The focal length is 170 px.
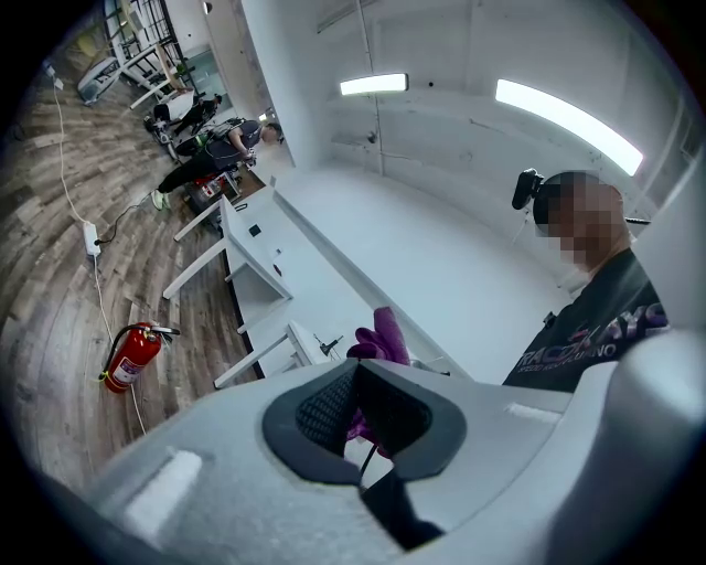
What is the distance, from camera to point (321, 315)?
1595 mm

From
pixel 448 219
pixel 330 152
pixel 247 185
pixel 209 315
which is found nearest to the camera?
pixel 209 315

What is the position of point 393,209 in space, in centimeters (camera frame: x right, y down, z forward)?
(49.7, -93.1, 208.0)

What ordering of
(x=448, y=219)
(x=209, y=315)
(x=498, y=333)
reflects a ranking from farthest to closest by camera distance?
(x=448, y=219), (x=209, y=315), (x=498, y=333)

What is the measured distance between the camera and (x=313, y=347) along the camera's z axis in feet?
3.35

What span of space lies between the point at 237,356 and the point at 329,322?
36.49 inches

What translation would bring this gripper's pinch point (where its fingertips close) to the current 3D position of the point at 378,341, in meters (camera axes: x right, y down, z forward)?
(0.017, 0.012, 0.059)

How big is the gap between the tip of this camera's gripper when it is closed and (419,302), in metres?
1.37

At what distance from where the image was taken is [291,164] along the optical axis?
3.28 metres

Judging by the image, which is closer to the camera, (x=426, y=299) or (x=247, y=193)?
(x=426, y=299)

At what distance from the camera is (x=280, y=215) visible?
2687 millimetres

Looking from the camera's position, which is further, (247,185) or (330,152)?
(247,185)

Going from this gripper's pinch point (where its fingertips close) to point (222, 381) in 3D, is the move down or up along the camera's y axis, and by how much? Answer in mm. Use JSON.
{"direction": "down", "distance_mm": 627}

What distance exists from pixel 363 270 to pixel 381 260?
21.0cm

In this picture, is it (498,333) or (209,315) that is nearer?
(498,333)

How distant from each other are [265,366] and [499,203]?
9.813 ft

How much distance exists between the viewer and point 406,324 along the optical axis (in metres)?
1.42

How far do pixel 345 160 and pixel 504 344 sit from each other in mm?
3933

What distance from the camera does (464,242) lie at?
1.63 meters

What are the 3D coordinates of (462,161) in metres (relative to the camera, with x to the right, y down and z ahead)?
(1.289, -1.422, 1.556)

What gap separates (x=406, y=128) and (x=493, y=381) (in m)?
2.98

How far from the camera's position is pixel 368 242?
1826 mm

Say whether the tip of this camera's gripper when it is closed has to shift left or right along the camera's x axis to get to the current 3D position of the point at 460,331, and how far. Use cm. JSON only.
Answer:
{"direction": "right", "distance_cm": 82.5}

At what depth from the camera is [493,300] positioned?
1.24m

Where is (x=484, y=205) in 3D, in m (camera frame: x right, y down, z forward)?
(1.533, -0.877, 1.596)

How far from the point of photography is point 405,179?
2.32 metres

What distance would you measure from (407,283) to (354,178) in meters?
2.24
